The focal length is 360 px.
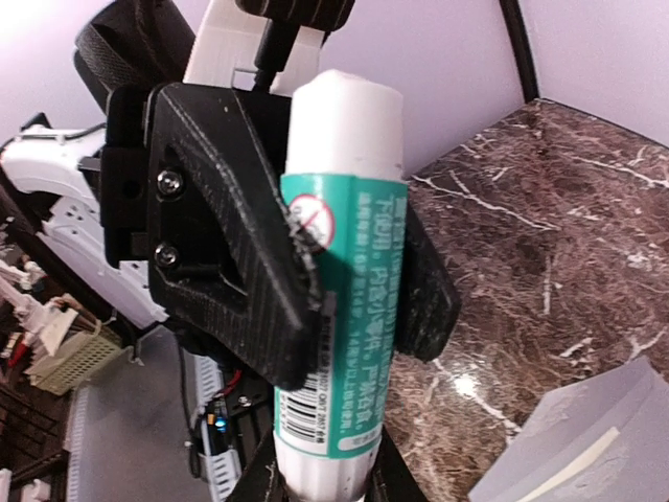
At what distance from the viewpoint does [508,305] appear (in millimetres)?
371

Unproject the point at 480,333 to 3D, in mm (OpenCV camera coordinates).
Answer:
(174, 91, 368)

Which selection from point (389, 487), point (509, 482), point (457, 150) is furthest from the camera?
point (457, 150)

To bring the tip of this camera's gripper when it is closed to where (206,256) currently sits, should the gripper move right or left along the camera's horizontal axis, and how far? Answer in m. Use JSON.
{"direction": "left", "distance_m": 0.034}

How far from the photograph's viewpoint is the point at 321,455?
0.202 ft

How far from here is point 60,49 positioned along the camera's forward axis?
1.222 feet

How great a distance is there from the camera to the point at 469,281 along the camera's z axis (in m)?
0.422

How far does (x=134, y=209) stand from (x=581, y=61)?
0.740 m

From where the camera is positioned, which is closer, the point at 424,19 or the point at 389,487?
the point at 389,487

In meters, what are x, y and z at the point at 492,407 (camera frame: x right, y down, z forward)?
(0.166, 0.153, 0.305)

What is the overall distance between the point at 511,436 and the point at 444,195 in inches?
15.11

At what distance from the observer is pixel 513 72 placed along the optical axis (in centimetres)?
63.0

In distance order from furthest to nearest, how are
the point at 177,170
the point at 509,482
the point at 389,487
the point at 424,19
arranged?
the point at 424,19, the point at 509,482, the point at 177,170, the point at 389,487

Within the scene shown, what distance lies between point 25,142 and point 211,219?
342 millimetres

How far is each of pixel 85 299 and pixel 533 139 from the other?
883mm

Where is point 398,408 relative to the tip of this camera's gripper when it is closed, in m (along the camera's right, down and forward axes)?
(0.078, 0.115, 0.259)

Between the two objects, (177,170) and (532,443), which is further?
(532,443)

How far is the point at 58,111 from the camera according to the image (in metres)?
0.418

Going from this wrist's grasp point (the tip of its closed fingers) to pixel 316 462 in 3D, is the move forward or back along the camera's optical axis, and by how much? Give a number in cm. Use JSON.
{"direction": "back", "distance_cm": 3.1}

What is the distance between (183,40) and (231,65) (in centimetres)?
6.3

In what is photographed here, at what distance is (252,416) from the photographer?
0.422 m

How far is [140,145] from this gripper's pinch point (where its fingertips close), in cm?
10.4

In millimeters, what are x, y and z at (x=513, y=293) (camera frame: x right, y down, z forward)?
(221, 49, 379)

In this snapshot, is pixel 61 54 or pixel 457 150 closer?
pixel 61 54

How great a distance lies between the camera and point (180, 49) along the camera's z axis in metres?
0.145

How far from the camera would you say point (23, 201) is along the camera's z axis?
0.985 feet

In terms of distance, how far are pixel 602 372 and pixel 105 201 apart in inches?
16.01
